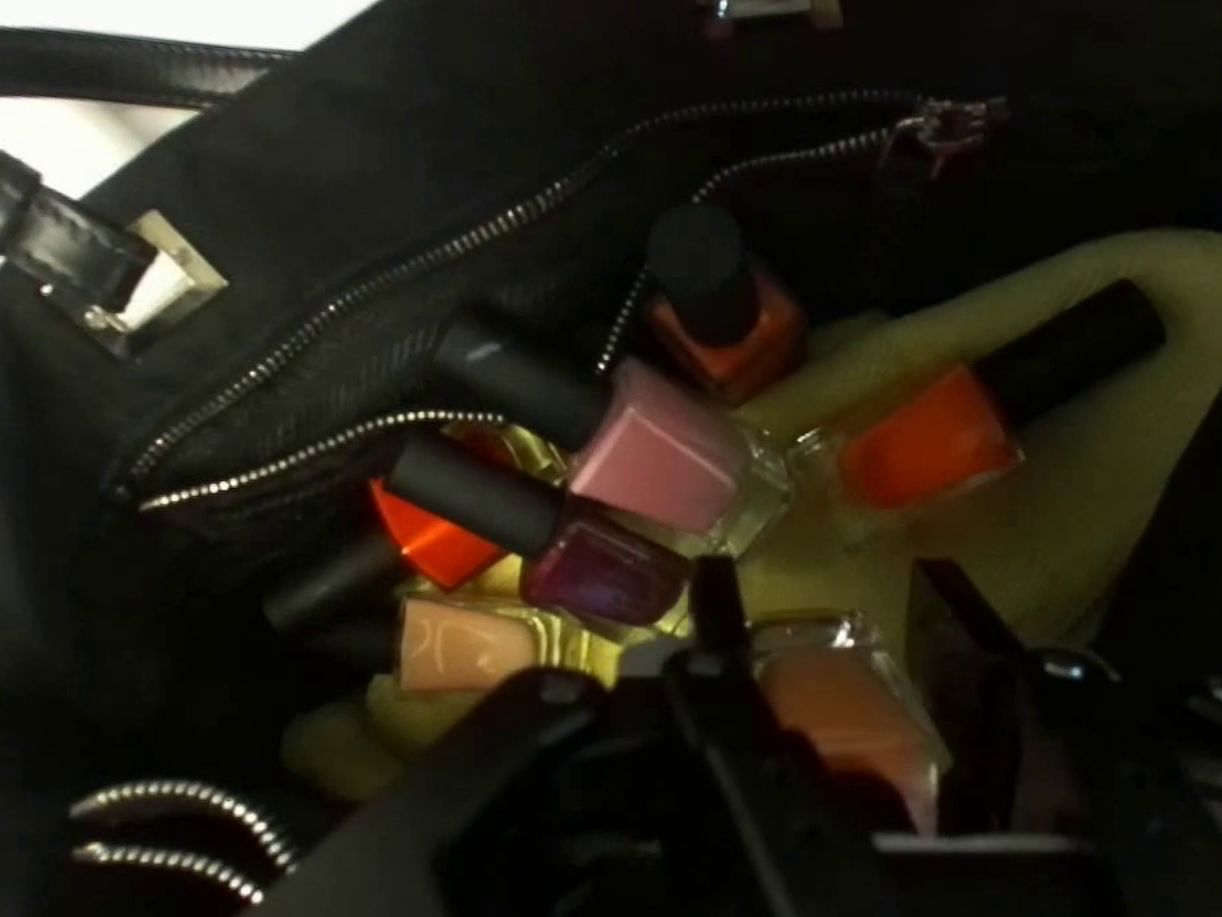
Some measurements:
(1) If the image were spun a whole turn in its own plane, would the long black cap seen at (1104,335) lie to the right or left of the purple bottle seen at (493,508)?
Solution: Right
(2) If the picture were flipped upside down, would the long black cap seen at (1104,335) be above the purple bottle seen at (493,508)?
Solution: No
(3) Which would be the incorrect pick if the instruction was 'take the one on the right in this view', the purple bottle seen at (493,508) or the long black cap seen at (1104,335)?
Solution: The purple bottle
